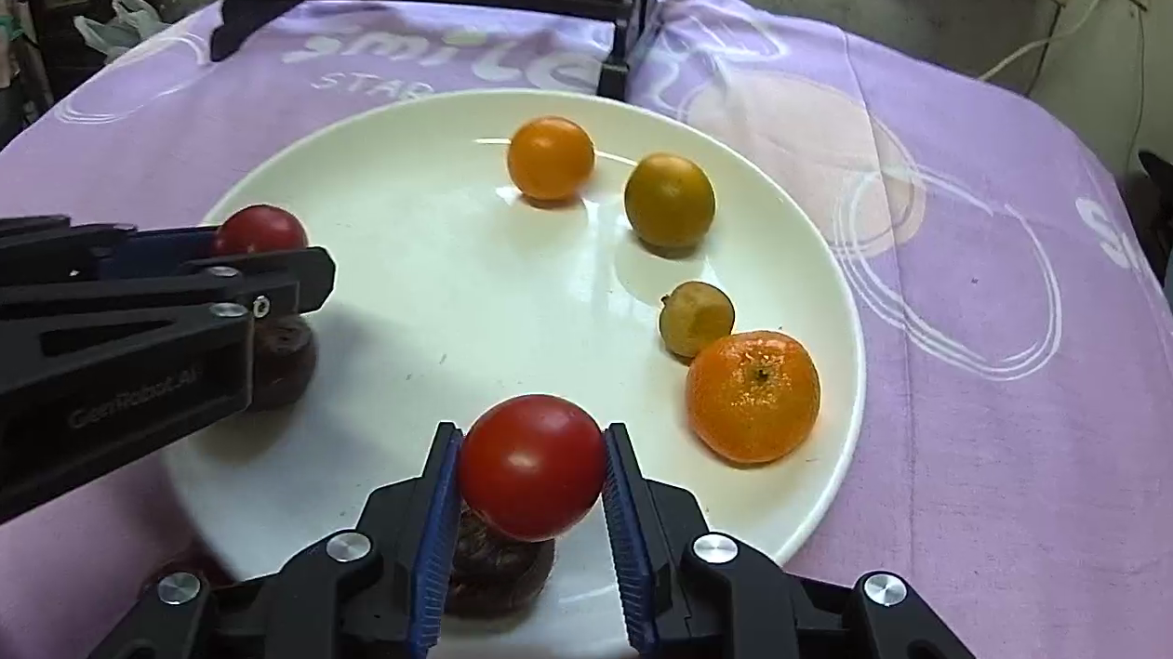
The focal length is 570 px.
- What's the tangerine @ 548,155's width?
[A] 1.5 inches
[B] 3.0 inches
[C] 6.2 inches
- [A]
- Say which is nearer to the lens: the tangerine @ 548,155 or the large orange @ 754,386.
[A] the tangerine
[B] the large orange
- [B]
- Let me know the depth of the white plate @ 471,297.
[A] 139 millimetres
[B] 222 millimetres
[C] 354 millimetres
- [B]
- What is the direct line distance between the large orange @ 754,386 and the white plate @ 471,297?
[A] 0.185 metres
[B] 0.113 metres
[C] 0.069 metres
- [B]
